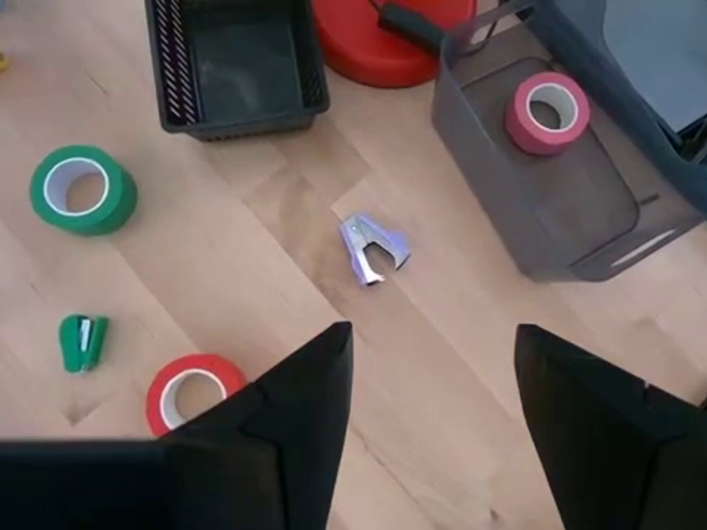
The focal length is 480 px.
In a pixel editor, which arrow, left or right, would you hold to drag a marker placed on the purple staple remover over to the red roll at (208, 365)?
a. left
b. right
a.
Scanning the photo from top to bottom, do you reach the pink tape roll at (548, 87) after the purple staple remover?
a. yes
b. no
b.
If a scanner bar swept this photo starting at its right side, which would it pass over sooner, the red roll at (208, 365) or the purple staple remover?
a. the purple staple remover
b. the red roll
a.
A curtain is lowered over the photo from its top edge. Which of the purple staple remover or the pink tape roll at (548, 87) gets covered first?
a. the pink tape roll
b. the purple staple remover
a.
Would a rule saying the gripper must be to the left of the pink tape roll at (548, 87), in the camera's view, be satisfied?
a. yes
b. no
a.
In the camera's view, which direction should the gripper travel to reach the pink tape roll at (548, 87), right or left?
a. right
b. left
a.
